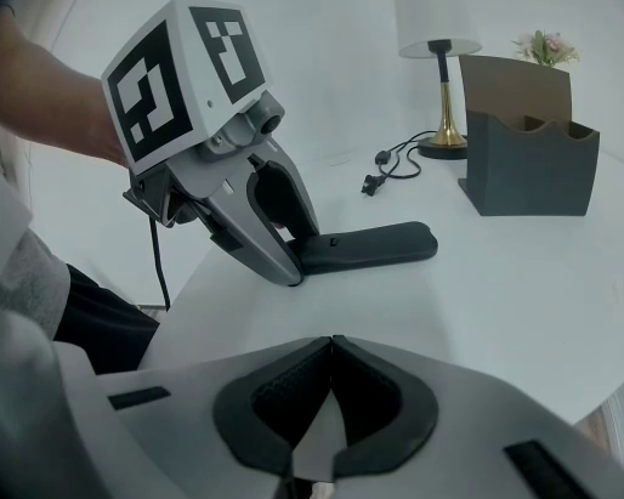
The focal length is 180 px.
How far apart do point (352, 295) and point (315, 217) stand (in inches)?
3.66

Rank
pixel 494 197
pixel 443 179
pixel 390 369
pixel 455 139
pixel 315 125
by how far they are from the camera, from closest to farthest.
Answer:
pixel 390 369 < pixel 494 197 < pixel 443 179 < pixel 455 139 < pixel 315 125

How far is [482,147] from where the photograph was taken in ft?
0.39

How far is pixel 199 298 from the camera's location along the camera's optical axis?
7.81 inches

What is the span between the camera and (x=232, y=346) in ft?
0.45

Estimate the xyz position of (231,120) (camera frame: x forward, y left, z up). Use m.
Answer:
(0.100, 0.054, 0.082)

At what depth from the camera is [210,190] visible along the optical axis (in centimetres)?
10.0

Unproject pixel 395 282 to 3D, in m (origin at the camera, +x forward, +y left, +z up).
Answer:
(0.131, -0.064, -0.026)

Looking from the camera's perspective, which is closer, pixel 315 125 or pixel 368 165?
pixel 368 165

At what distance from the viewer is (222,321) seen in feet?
0.53

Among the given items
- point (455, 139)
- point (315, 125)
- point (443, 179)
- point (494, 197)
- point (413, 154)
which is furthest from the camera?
point (315, 125)

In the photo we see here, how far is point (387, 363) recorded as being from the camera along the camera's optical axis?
66 mm

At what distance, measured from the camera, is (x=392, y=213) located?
0.20m

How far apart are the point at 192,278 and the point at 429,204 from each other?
1.073ft

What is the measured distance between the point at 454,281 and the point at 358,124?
507 millimetres

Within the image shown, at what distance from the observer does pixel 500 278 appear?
94mm

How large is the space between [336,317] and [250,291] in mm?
94

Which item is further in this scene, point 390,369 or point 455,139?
point 455,139

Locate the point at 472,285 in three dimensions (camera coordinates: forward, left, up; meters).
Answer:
(0.102, -0.115, -0.027)

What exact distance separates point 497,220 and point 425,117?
0.44 metres

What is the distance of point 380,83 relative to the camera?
0.36 meters

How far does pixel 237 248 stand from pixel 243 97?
0.10 m

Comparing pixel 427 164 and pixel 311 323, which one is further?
pixel 427 164
